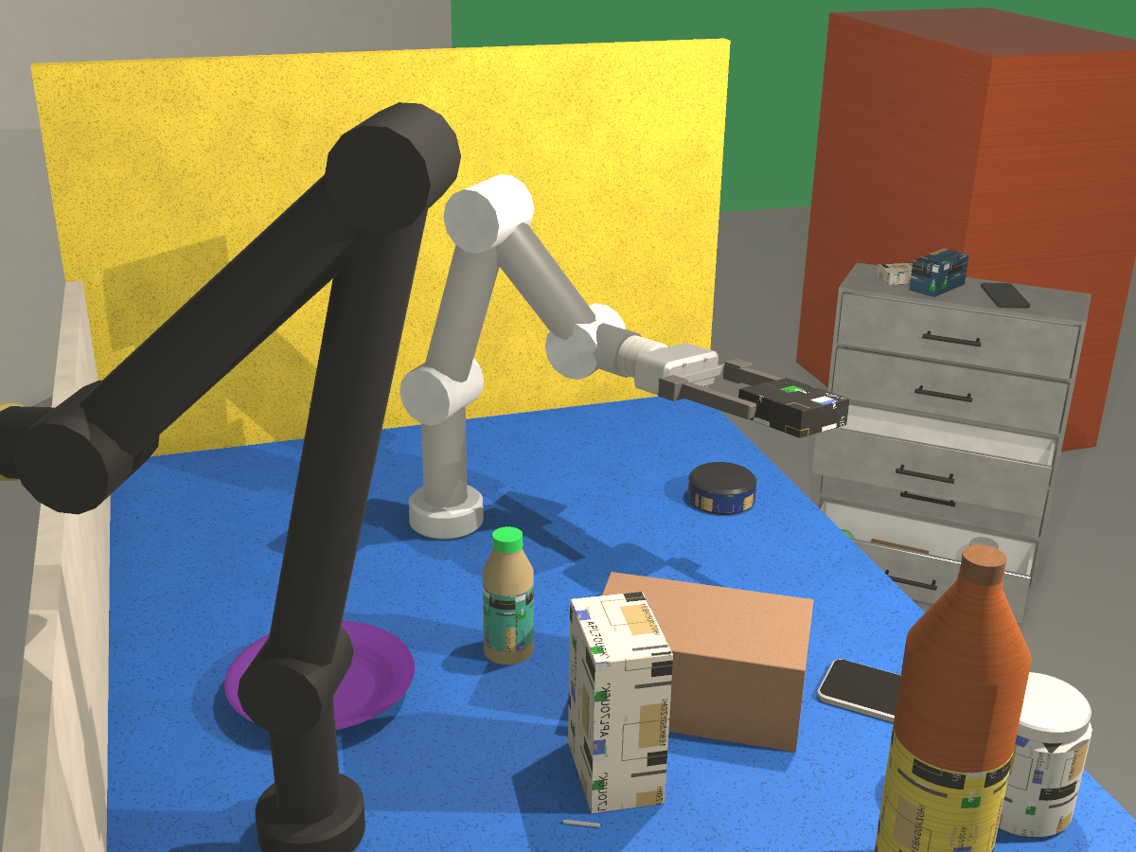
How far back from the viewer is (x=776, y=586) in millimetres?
1441

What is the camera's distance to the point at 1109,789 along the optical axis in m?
2.47

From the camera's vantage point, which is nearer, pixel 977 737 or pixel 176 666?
pixel 977 737

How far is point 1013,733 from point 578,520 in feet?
2.37

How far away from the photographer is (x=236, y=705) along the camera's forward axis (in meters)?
1.20

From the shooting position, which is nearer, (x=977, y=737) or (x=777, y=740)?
(x=977, y=737)

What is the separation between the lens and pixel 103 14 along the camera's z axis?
3.99m

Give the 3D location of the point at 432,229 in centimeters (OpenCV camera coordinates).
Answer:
(-18.0, -26.1, 170.3)

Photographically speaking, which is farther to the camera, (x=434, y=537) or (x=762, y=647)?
(x=434, y=537)

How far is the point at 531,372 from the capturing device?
72.25 inches

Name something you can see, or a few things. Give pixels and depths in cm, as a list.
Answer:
- bottle (507, 599): 126.8 cm

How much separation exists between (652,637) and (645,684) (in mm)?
40

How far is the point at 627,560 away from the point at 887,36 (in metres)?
2.62

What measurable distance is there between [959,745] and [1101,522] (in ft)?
9.04

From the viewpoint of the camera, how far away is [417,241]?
0.83 meters

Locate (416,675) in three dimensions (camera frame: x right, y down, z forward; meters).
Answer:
(-0.152, 0.250, 1.282)

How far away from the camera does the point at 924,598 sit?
3.04 m

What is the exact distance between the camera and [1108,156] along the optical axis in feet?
11.22
